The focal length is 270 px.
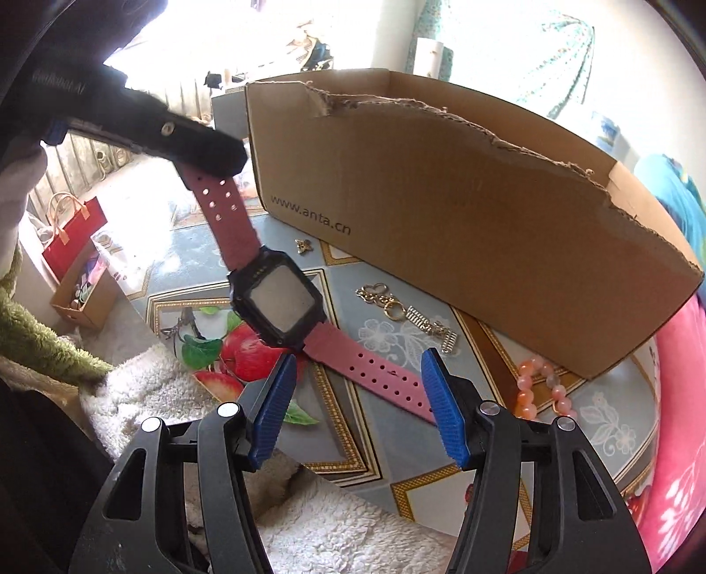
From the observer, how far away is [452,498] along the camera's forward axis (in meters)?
0.10

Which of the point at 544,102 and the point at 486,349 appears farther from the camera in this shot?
the point at 544,102

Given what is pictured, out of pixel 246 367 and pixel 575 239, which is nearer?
pixel 575 239

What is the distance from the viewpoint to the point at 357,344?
0.14 m

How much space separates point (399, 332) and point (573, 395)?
13.0cm

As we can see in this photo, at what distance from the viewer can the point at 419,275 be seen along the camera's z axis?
0.541ft

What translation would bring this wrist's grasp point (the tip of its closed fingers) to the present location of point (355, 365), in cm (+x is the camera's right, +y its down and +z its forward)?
(-0.4, 0.2, 0.7)

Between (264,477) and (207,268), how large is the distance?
142mm

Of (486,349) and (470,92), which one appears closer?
(486,349)

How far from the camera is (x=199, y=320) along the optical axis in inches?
5.75

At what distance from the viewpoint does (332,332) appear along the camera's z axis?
147mm

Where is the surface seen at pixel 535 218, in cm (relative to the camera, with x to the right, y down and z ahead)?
(7.3, -3.0, 9.3)

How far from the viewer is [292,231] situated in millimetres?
203

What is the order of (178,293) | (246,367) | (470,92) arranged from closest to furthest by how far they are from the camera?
(246,367), (178,293), (470,92)

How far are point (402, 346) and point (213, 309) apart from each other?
117mm

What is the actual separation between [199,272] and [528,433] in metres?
0.21

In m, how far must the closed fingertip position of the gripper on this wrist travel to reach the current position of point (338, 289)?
0.06

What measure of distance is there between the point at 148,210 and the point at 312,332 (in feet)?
0.77

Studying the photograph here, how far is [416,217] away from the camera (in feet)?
0.44

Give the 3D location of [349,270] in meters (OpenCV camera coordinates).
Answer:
(-0.007, -0.014, 0.181)

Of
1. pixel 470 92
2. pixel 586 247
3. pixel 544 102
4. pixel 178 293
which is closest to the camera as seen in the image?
pixel 586 247

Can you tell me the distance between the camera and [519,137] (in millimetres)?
216

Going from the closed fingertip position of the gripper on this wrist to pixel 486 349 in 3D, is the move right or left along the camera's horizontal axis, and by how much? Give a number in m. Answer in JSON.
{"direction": "right", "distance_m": 0.075}

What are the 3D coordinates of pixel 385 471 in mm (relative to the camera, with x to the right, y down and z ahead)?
(12, 84, 105)

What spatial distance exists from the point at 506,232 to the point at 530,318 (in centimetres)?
5.7

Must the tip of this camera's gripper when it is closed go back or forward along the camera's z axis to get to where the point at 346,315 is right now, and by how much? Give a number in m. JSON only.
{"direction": "forward", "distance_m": 0.029}

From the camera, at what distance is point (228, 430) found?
0.06 metres
